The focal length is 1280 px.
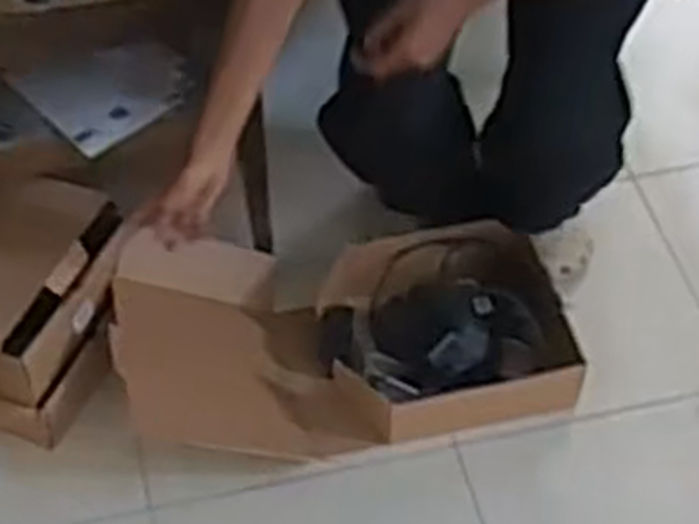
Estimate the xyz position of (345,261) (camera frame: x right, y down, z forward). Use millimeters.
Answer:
(-5, 0, 1659)

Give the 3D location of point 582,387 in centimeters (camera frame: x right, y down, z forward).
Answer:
(28.4, 15.5, 156.7)

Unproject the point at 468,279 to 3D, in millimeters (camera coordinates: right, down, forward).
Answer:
(151, 23, 1638)

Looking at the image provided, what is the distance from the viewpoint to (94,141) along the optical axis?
1500mm

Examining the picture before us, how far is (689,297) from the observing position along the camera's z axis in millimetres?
1728

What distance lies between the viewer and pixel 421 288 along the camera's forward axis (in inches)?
64.51

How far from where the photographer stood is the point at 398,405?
1558 mm

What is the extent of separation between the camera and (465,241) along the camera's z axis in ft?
5.44

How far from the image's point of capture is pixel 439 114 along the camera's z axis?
5.104 ft

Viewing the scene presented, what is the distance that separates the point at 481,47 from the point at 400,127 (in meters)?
0.16

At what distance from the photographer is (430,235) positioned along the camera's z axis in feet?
5.46

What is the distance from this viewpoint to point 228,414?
5.234 feet

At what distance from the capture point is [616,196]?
1.80m
